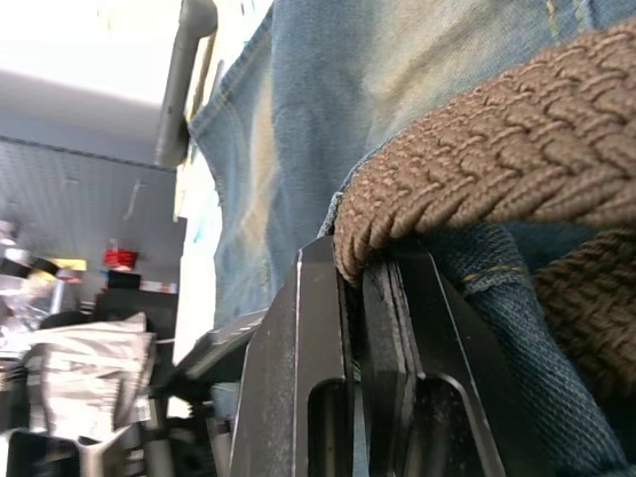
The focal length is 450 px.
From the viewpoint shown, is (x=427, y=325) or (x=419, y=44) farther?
(x=419, y=44)

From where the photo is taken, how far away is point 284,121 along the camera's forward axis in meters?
0.22

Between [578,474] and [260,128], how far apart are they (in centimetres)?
33.8

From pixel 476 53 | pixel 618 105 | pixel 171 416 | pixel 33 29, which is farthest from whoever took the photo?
pixel 33 29

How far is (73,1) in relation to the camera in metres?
0.76

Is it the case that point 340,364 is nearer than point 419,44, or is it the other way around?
point 340,364

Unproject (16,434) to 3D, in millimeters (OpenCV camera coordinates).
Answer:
(-107, 70, 162)

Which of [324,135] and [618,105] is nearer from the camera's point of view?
[618,105]

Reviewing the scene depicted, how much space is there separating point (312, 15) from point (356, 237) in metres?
0.19

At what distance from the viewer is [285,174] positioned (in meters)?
0.23

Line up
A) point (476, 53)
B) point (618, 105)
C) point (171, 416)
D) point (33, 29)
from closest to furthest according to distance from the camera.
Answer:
point (618, 105), point (476, 53), point (171, 416), point (33, 29)

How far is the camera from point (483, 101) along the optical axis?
69 mm

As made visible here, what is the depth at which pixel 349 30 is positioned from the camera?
21.2 cm

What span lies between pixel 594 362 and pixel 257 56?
1.170 feet

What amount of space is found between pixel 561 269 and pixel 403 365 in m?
0.05

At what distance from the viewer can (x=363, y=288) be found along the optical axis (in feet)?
0.24

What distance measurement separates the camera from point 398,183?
0.07 meters

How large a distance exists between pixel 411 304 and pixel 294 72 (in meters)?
0.18

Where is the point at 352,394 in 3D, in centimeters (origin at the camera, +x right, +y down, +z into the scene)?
(0.5, 2.1, 6.1)

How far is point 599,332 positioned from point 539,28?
0.290 ft

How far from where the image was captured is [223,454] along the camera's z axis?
19.3 centimetres

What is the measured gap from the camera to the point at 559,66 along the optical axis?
0.06m

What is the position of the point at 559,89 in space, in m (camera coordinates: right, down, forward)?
(0.034, -0.021, 0.061)
